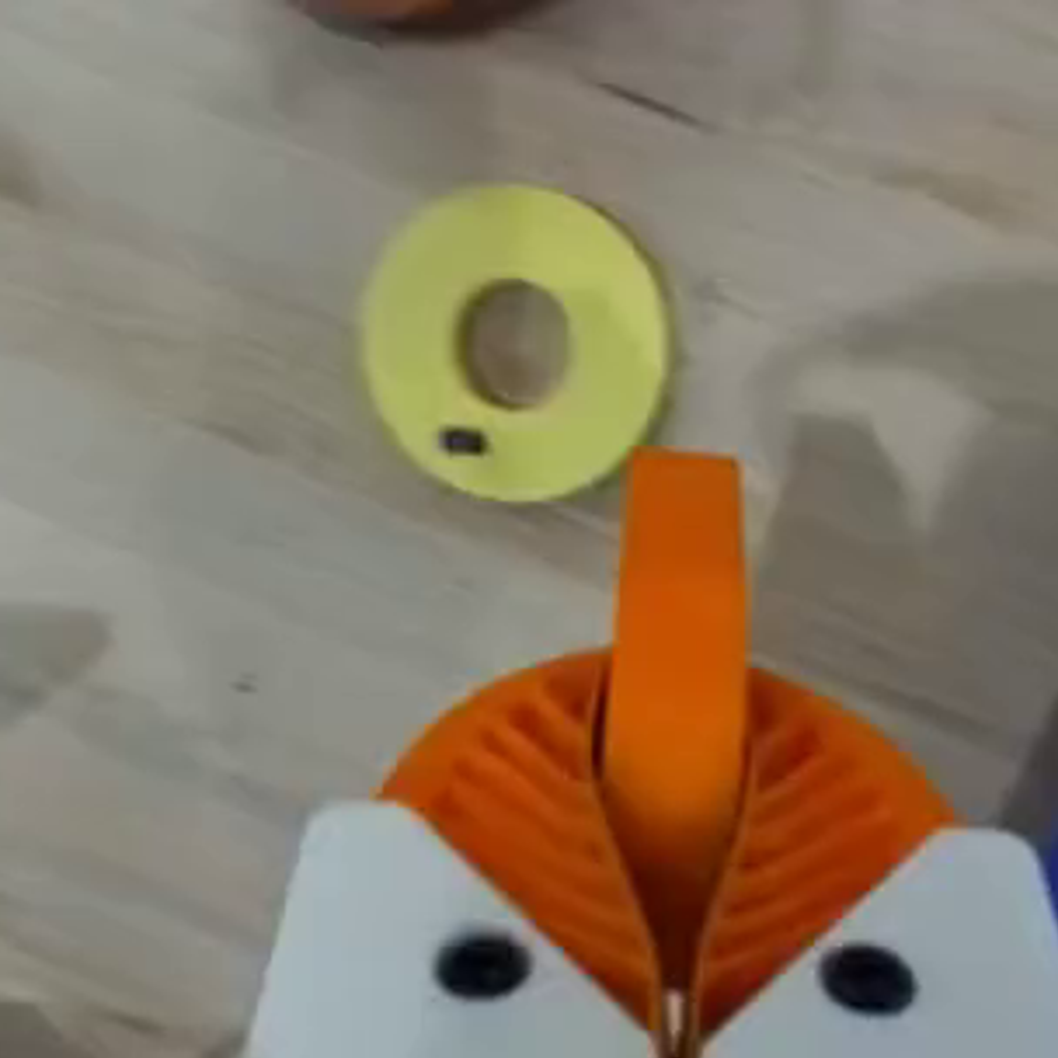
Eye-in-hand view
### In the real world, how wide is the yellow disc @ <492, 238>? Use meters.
0.088

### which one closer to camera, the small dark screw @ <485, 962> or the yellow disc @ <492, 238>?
small dark screw

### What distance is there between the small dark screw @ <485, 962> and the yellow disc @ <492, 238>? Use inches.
10.3

